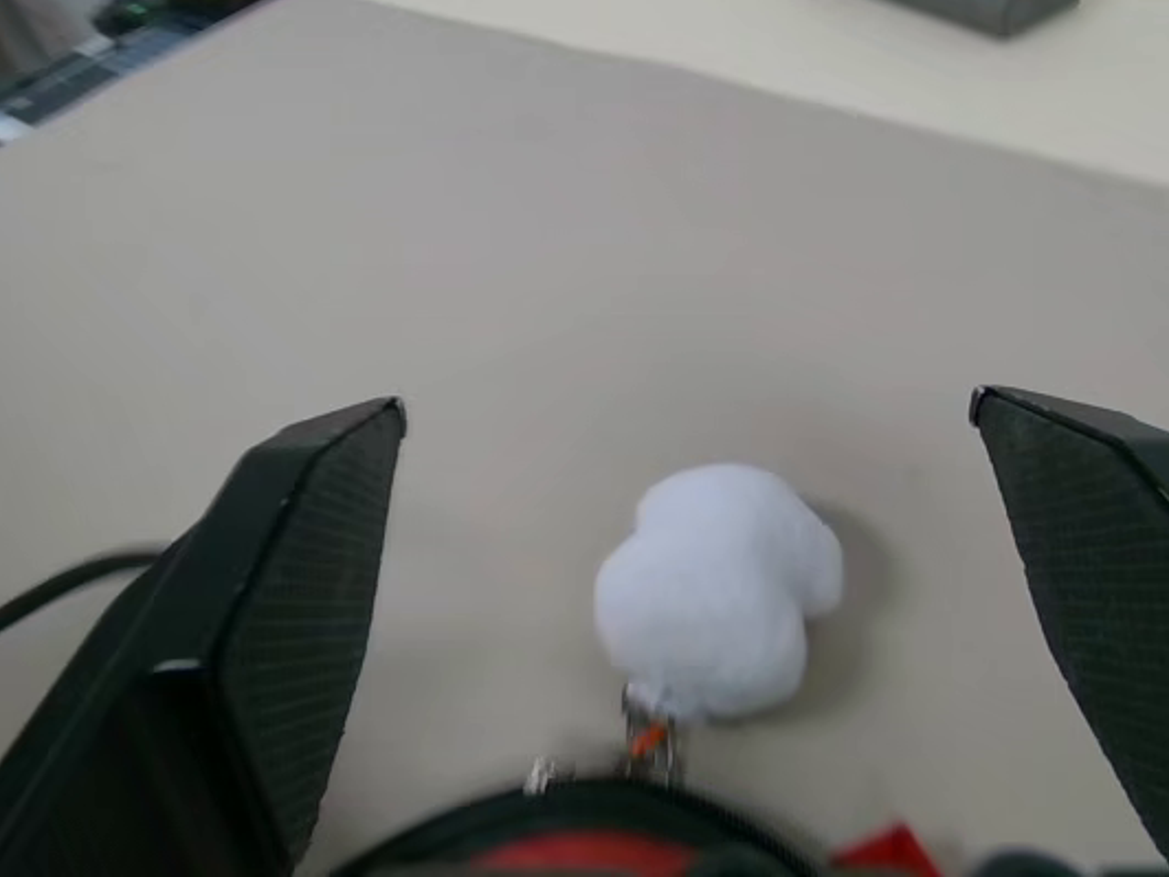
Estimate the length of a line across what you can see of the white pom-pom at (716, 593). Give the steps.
True size ~ 5.3 cm
Opposite edges: (620, 546), (805, 638)
Apparent size = sqrt((805 - 620)**2 + (638 - 546)**2) = 207 px
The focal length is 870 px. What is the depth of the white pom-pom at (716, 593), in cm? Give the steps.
Depth = focal length * true size / apparent size = 870 * 5.3 / 207 = 22.3 cm
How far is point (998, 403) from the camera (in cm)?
10.3
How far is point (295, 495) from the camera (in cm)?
7.2
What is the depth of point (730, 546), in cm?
22.4
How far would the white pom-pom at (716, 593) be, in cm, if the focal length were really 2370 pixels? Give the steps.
Depth = focal length * true size / apparent size = 2370 * 5.3 / 207 = 60.7 cm
